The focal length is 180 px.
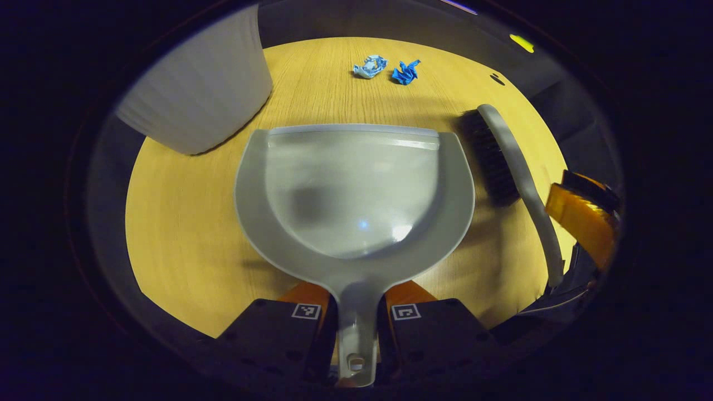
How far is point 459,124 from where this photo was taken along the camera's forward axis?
195mm

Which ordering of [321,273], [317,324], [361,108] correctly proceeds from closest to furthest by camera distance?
[317,324] → [321,273] → [361,108]

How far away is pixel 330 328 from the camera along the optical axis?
0.239 feet

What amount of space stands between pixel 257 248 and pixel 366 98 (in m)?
0.230

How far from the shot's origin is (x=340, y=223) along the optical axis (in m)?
0.155

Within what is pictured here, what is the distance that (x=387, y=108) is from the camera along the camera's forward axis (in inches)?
7.68

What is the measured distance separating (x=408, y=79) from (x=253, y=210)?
28.0 cm

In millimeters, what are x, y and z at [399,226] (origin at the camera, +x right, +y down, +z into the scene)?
(38, 23, 154)

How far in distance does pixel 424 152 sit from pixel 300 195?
130 mm

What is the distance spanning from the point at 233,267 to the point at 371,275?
0.486ft

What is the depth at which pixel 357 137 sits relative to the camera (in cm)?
16.2

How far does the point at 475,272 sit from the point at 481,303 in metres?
0.057

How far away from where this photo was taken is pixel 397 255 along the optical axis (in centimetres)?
13.8

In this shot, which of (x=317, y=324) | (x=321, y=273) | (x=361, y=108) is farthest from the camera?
(x=361, y=108)

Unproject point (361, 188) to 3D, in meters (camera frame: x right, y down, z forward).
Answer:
(0.005, -0.016, 0.161)

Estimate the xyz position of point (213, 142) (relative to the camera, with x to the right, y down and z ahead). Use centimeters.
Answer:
(-17.4, -8.5, 15.3)

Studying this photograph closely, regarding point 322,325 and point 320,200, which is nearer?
point 322,325

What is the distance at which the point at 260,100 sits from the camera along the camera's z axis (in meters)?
0.167

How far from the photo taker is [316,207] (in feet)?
0.518

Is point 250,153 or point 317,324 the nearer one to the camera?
point 317,324

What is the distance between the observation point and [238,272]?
0.146 meters

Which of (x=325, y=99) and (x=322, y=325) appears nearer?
(x=322, y=325)

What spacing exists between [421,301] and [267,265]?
141 mm
